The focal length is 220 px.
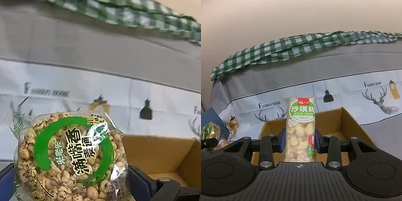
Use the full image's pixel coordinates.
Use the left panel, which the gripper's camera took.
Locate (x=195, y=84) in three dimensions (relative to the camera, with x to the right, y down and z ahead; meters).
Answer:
(0.373, -0.068, 0.783)

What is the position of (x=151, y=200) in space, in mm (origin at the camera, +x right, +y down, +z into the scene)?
(22, 39, 78)

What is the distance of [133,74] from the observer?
66.2 cm

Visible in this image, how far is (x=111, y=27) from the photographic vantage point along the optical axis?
0.602m

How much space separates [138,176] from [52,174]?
0.168ft

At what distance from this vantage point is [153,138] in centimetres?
42.3

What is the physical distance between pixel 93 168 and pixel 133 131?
54.2cm

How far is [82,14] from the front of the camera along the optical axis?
558mm

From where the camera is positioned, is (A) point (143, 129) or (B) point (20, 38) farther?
(A) point (143, 129)

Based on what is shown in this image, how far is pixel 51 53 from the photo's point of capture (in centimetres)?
55.2

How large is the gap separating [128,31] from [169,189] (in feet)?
1.962

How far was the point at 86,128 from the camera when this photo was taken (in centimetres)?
13.9

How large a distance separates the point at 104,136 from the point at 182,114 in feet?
2.267

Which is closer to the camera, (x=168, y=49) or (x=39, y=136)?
(x=39, y=136)

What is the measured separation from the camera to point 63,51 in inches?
22.25

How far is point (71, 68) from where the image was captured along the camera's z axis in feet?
1.908

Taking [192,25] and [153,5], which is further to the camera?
[192,25]
